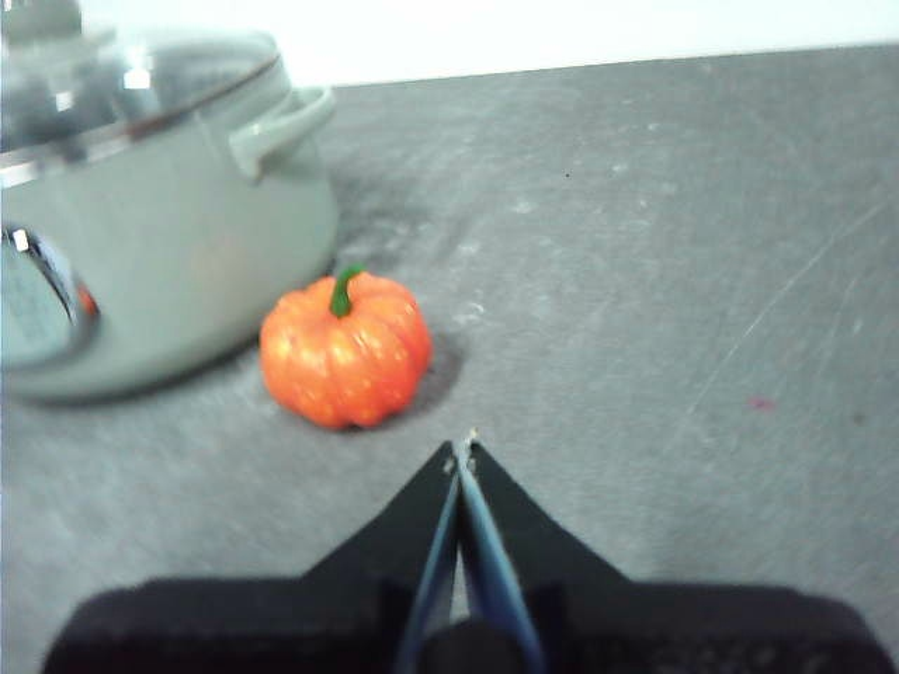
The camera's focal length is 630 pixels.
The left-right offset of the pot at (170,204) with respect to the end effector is 138 millimetres to the left.
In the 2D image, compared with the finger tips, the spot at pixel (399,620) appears lower.
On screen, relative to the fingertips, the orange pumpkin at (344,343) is higher.
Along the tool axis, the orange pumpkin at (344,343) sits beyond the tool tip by 149 millimetres.
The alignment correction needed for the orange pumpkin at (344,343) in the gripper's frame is 52 millimetres to the left and 34 millimetres down.
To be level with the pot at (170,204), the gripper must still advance 190 millimetres.
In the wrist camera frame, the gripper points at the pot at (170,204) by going up.
